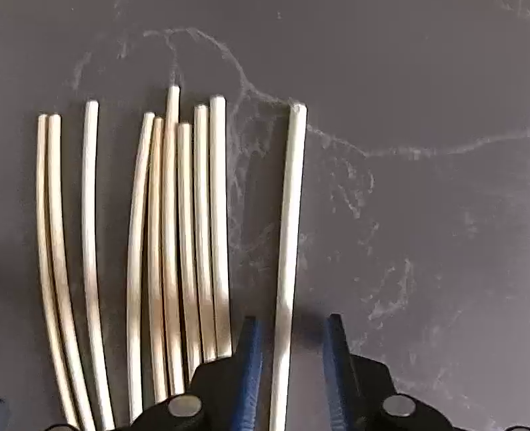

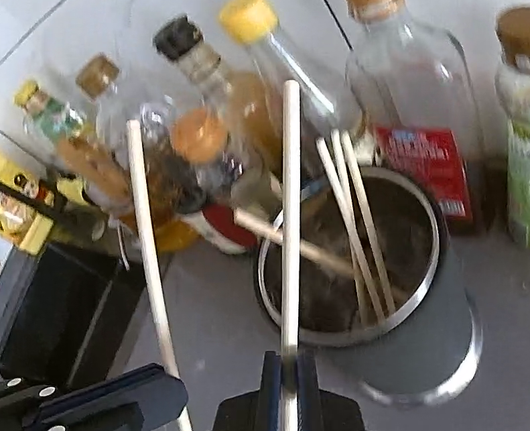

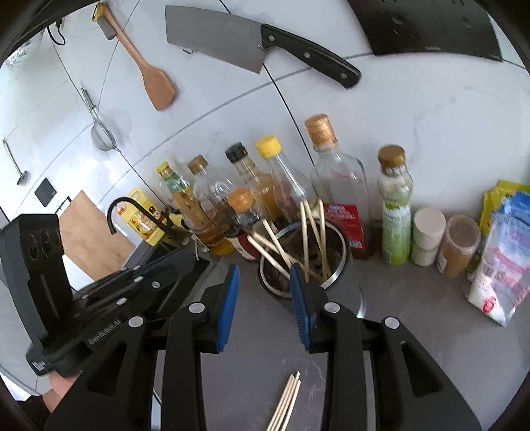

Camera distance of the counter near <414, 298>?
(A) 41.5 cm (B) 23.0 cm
(B) 23.0 cm
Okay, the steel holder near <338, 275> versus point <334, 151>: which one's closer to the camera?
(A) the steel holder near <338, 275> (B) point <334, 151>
(A) the steel holder near <338, 275>
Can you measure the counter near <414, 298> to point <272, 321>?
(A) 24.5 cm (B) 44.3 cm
(A) 24.5 cm
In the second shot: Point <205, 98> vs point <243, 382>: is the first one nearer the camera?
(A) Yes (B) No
(A) Yes
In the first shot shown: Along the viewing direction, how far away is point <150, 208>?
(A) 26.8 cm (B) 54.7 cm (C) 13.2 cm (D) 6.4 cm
(C) 13.2 cm
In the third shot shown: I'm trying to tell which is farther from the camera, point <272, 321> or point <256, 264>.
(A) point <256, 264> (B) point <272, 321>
(A) point <256, 264>
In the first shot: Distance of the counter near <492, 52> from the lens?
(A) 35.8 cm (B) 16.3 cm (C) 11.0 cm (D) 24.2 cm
(C) 11.0 cm
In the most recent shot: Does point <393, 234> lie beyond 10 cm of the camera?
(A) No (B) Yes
(B) Yes
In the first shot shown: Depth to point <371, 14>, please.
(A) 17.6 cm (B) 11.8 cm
(B) 11.8 cm
